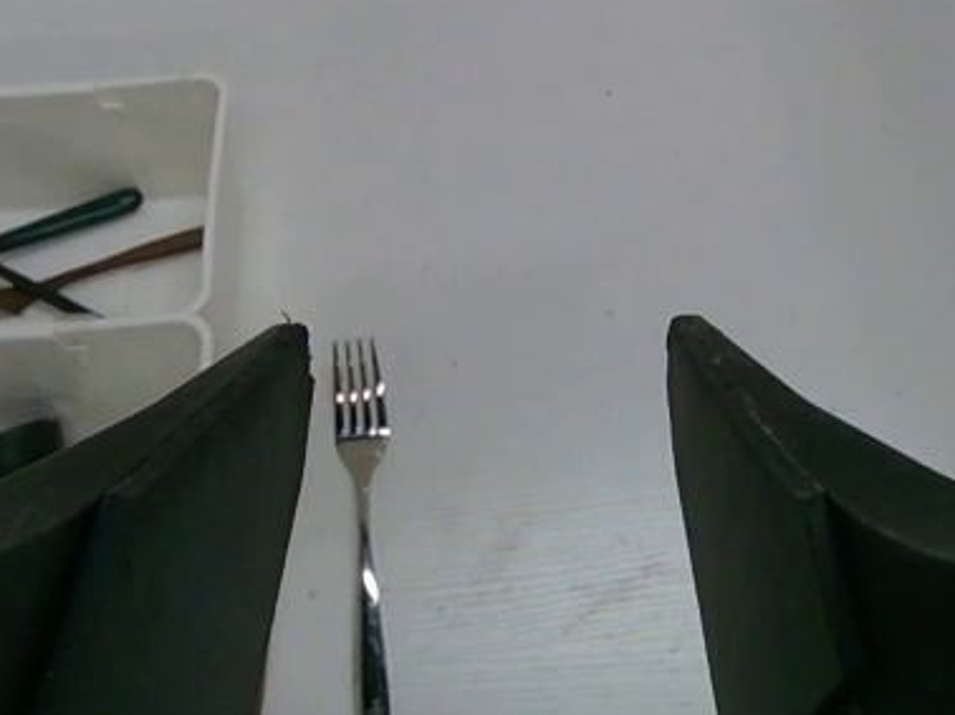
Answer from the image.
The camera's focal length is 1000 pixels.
If this image loads line by line from the bottom up, which of the silver-tined fork at (362, 420) or the all-silver fork at (362, 536) appears on screen first?
Answer: The all-silver fork
Which is nearer to bumping into the top border of the picture: the all-silver fork at (362, 536) or the silver-tined fork at (362, 420)?
Answer: The silver-tined fork
